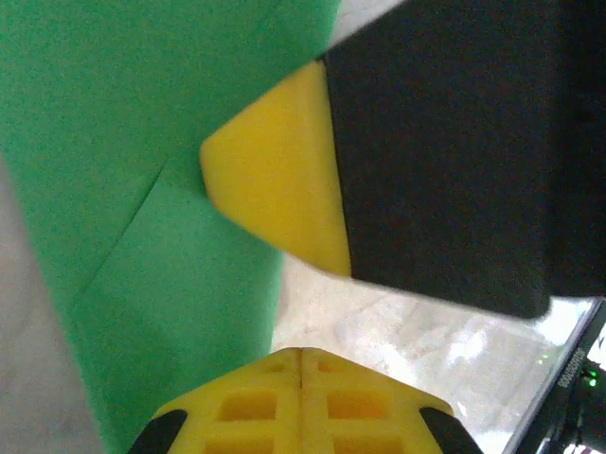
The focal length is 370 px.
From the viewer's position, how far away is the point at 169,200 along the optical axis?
7.9cm

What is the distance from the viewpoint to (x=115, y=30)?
6.9 centimetres

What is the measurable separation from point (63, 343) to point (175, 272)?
2.5 cm

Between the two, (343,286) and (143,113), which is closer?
(143,113)

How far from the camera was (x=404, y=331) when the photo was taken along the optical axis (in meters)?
0.146

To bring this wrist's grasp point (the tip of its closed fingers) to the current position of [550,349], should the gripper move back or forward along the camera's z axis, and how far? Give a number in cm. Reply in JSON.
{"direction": "forward", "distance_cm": 17.6}

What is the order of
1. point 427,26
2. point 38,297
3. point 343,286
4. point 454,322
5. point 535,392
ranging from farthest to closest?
point 535,392 > point 454,322 > point 343,286 > point 38,297 > point 427,26

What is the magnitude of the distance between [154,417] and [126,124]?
0.054 meters

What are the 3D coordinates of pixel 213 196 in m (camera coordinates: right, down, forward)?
(-0.018, -0.007, 0.080)

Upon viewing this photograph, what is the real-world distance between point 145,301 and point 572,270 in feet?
0.264

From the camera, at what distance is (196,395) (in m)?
0.068

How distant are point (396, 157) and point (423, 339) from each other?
12.5 centimetres

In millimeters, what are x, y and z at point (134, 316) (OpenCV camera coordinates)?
(-35, 19, 79)

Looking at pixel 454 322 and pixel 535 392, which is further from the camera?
pixel 535 392

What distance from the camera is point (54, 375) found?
0.235ft

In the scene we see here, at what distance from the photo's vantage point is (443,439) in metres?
0.055

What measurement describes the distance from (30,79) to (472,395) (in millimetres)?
223

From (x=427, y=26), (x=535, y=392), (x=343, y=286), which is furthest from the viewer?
(x=535, y=392)

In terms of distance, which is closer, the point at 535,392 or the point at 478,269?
the point at 478,269

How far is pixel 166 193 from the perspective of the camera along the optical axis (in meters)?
0.079

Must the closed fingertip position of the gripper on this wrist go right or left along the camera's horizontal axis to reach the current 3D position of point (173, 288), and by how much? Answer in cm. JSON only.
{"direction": "left", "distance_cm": 2.9}

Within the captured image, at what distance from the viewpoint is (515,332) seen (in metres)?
0.220

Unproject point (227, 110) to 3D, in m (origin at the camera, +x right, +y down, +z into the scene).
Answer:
(-0.016, -0.027, 0.085)

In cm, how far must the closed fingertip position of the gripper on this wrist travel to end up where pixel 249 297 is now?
2.2

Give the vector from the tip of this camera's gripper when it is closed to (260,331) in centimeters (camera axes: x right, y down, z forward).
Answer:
(-1.1, -0.7, 0.8)

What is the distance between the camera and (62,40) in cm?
6.4

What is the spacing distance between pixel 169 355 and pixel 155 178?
4.0 centimetres
